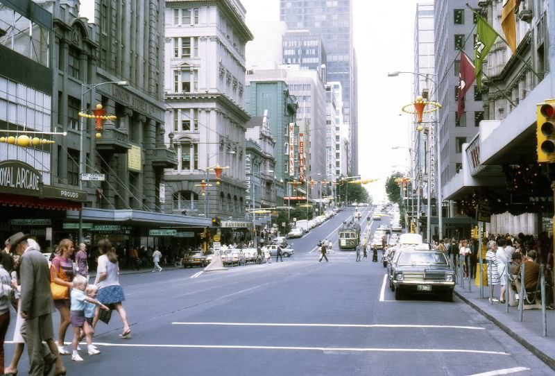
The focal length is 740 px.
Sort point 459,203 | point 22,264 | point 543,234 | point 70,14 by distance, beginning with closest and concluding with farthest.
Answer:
point 22,264 → point 543,234 → point 459,203 → point 70,14

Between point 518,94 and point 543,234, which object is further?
point 518,94

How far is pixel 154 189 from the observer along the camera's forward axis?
6444 cm

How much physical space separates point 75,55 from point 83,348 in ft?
131

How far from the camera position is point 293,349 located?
12125 mm

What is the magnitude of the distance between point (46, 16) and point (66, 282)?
35.8m

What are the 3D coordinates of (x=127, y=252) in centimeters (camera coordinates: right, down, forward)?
(-1103, 471, 5466)

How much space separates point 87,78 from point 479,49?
115 feet

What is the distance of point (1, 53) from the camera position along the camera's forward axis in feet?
124

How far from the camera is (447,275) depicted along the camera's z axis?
2184 cm

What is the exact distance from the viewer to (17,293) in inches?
457

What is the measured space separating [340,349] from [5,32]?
3329 centimetres

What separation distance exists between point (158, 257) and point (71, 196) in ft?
42.6

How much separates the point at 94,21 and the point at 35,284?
153ft

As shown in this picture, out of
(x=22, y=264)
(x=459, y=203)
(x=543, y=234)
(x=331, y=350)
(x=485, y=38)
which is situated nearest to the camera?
(x=22, y=264)

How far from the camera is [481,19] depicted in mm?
20688

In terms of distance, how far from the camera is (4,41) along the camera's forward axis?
129ft

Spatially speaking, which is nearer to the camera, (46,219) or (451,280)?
(451,280)

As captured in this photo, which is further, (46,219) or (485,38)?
(46,219)

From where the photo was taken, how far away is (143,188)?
63656 mm

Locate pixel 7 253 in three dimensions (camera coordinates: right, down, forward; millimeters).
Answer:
(-5069, 1230, 13969)

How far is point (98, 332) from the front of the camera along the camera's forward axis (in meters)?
14.4

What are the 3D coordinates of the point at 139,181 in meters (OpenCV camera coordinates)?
(-11.37, -0.54, 61.47)
